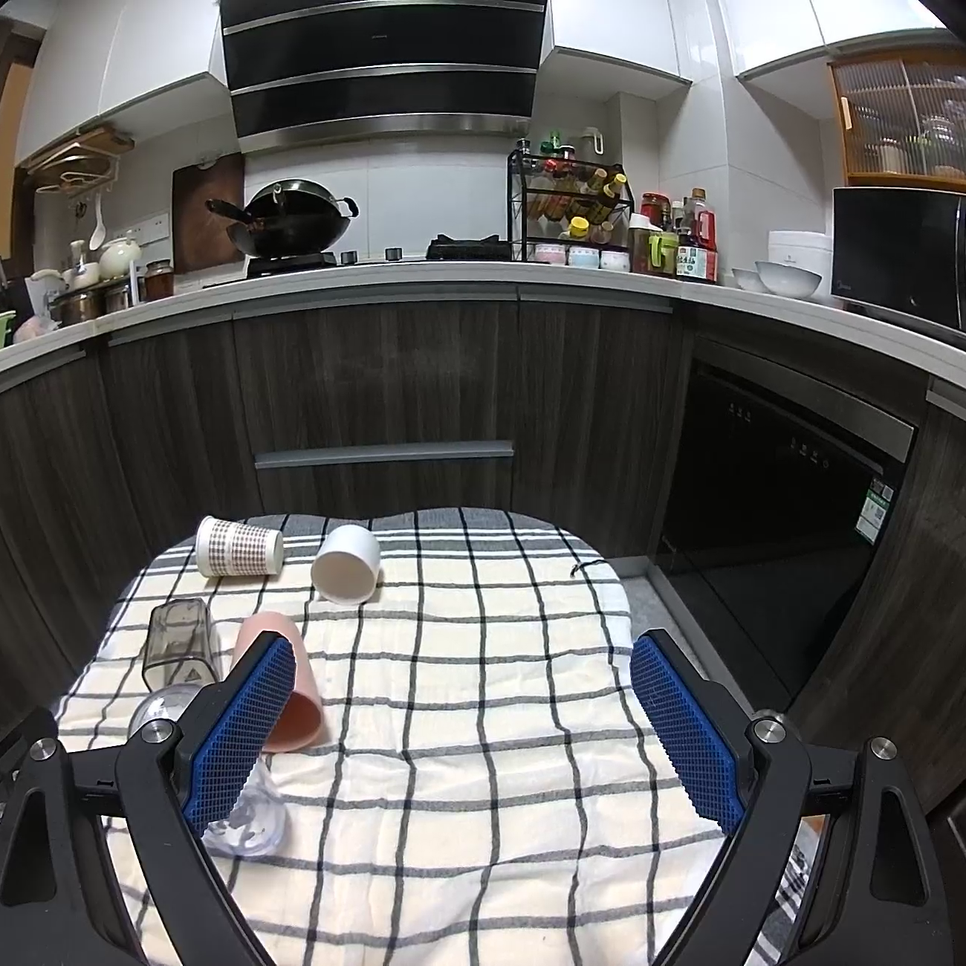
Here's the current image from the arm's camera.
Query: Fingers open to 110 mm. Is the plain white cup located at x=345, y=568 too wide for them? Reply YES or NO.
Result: NO
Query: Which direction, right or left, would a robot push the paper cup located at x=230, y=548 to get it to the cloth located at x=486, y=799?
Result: right
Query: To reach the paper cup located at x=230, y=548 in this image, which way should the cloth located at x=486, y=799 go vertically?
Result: up
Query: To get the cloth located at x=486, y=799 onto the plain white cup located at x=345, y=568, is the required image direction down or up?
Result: up
